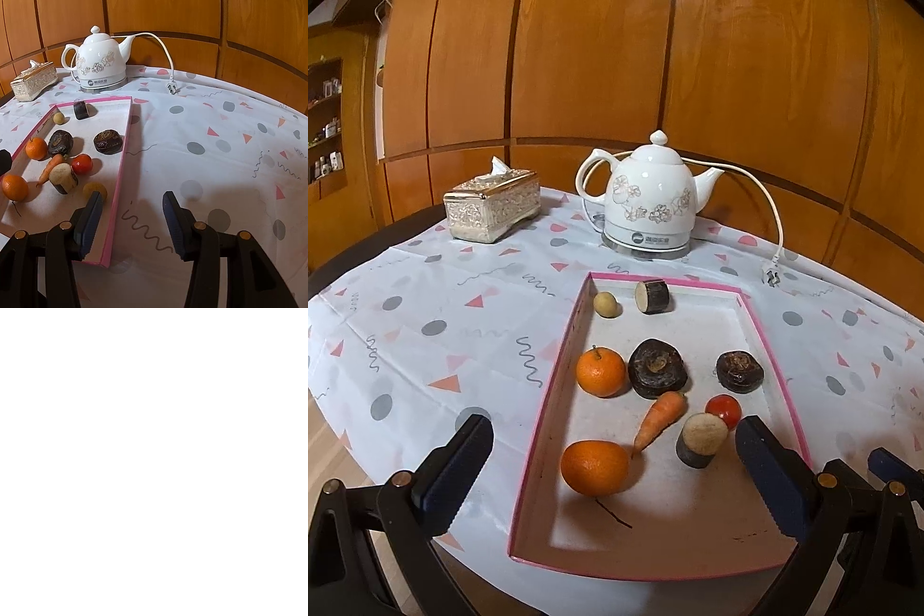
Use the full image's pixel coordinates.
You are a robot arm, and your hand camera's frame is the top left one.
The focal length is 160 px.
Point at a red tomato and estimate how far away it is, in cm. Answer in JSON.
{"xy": [82, 163], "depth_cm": 19.6}
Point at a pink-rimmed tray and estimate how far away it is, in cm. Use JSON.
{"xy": [123, 150], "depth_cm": 20.1}
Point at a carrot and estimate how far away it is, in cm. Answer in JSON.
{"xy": [50, 168], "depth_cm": 20.2}
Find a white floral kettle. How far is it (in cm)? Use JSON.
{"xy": [100, 59], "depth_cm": 36.0}
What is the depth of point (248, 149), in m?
0.234
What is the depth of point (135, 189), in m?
0.190
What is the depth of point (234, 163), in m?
0.209
